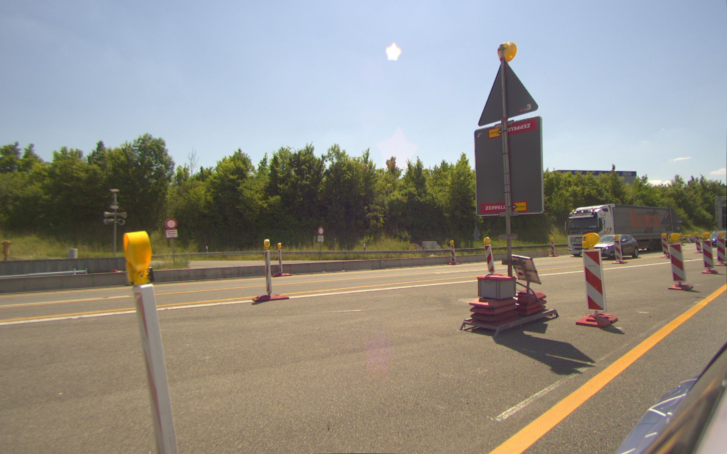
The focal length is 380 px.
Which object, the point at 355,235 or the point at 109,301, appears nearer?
the point at 109,301

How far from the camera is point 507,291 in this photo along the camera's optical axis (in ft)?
33.3

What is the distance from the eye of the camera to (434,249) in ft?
117

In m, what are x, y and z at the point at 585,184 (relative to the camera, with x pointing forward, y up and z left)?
(60.74, 5.99, -36.66)

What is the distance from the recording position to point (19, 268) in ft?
69.8

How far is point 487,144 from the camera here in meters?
7.10

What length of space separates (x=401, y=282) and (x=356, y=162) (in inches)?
1224

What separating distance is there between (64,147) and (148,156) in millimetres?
8736

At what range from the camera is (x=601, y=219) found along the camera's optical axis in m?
28.6

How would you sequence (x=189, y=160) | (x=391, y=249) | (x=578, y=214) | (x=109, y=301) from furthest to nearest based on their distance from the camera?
(x=189, y=160)
(x=391, y=249)
(x=578, y=214)
(x=109, y=301)

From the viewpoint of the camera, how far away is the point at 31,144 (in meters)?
44.5

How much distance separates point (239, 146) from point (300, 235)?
13.5 metres

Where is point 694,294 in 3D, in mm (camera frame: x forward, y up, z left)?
(9137, -1691, -8170)

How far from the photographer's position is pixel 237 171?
41889 mm

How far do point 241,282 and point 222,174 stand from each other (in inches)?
1200

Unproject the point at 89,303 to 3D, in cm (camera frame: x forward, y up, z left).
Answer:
(977, -203, 701)

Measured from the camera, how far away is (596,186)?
6247cm

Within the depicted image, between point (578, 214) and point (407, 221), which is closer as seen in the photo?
point (578, 214)

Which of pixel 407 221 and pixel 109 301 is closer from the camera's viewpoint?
pixel 109 301

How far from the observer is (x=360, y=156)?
45.5 metres

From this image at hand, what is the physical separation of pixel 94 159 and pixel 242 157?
1515 cm

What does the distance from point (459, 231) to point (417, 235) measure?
6135 mm

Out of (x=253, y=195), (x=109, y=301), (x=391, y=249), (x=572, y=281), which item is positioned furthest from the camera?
(x=253, y=195)
